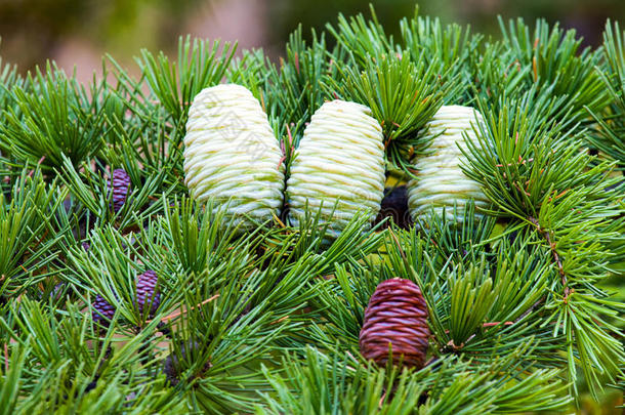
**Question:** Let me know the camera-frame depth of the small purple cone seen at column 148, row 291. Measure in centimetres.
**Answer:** It's about 47.3 cm away.

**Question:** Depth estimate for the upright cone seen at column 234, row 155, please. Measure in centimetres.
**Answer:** Maybe 52.4 cm.

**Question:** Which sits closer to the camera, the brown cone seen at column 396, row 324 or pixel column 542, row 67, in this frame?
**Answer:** That would be the brown cone seen at column 396, row 324.

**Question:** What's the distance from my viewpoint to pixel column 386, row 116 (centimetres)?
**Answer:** Somewhere near 55.2 cm.

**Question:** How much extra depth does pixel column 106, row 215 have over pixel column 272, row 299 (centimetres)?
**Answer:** Approximately 7.2 cm.

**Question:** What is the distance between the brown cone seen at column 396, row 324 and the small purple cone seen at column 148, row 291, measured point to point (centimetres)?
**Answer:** Roughly 13.1 cm.

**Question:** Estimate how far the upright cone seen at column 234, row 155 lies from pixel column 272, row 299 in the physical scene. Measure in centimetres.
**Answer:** Around 9.6 cm, point to point.

